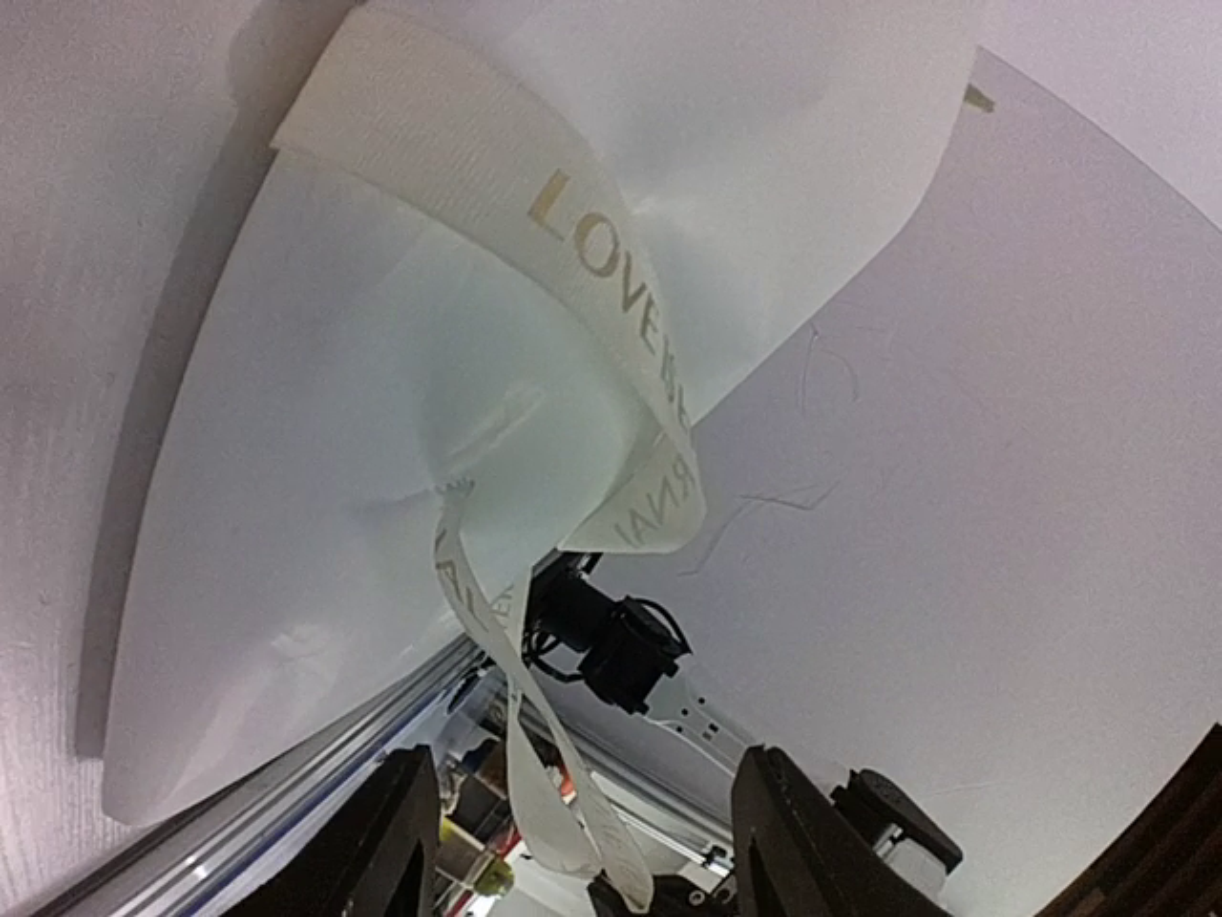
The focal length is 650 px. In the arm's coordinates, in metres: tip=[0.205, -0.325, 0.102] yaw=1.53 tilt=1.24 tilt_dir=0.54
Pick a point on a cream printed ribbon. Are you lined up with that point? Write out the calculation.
Cream printed ribbon: pixel (611, 325)
Spot straight below the gripper: (232, 518)
Offset right in the image ≈ 0.058 m
Offset up in the image ≈ 0.016 m
Image right, in the arm's axes = (cos(yaw), sin(yaw)) = (cos(1.53), sin(1.53)) = (0.041, 0.999)
Image up, in the arm's axes = (-sin(yaw), cos(yaw)) = (-0.999, 0.041)
Move = offset right × image right + offset up × image up = 0.058 × (0.041, 0.999) + 0.016 × (-0.999, 0.041) = (-0.014, 0.059) m
Goal = tip + move = (0.205, -0.325) + (-0.014, 0.059) = (0.191, -0.266) m
Length of the move = √((-0.014)² + 0.059²) = 0.061 m
Lined up (within 0.02 m)? 0.061 ≥ 0.02, so no
